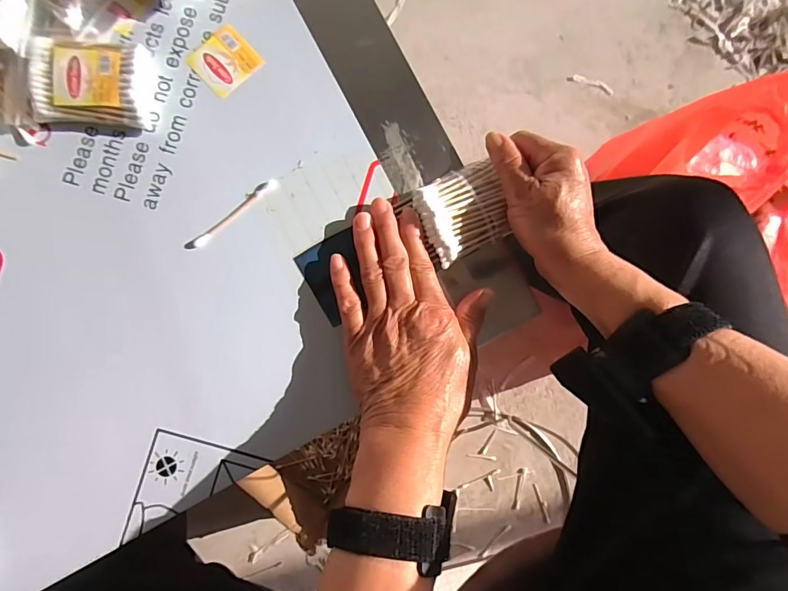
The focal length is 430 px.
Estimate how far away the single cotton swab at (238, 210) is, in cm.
31.7
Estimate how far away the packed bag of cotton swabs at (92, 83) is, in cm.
30.5
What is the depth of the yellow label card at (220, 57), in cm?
32.3
